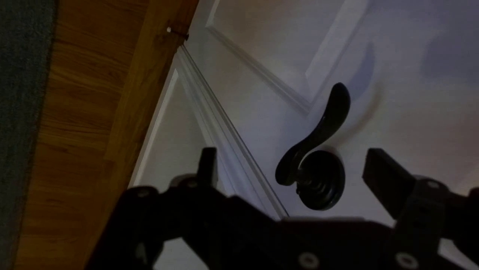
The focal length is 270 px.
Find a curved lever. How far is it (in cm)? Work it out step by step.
Location: (338, 105)
Edges: (281, 184), (347, 90)
Apparent size = √((347 − 281)² + (184 − 90)²) = 115 px
True size ≈ 11.0 cm
Distance = focal length × true size ÷ apparent size = 270 × 11.0 ÷ 115 = 25.8 cm
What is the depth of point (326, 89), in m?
0.334
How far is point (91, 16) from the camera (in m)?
0.929
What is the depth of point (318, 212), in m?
0.296
